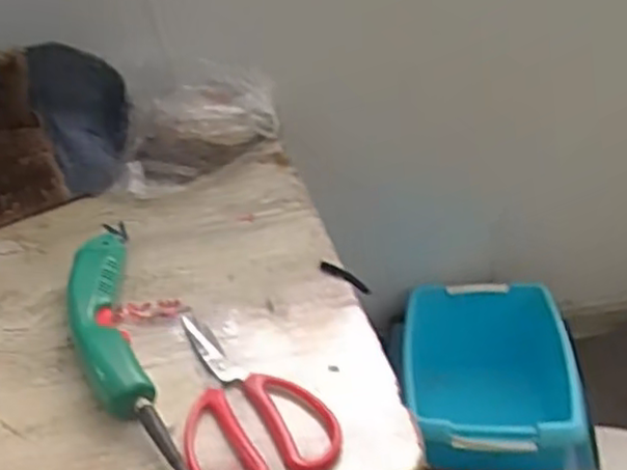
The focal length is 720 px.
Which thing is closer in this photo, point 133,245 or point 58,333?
point 58,333

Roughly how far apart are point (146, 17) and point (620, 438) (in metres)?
0.940

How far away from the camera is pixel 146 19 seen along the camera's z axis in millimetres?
872

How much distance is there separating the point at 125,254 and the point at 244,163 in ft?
0.684

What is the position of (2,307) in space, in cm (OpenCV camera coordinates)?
(-29.3, 6.8, 64.1)

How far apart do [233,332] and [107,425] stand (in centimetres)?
13.6

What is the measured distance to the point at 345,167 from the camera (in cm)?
131.7

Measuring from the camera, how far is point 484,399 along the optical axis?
1271mm

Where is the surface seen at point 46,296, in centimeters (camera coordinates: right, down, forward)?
(-25.0, 5.7, 64.1)

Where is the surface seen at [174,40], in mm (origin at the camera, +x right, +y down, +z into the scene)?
(-180, -251, 922)

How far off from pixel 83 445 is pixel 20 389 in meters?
0.087

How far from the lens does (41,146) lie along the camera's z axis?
2.533ft

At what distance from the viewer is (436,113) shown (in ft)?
3.983

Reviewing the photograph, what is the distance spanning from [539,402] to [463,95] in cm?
51.6

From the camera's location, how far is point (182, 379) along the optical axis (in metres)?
0.561

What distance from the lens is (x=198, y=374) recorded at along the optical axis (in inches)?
22.28

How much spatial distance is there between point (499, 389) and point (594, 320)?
0.298 metres

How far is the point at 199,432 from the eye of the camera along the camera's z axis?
52.0 cm

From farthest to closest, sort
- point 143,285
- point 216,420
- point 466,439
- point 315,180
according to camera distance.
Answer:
point 315,180 → point 466,439 → point 143,285 → point 216,420

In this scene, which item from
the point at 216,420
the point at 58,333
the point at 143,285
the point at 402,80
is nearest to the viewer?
the point at 216,420

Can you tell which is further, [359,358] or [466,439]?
[466,439]

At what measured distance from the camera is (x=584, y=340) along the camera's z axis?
1391 millimetres

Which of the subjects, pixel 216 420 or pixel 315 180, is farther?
pixel 315 180
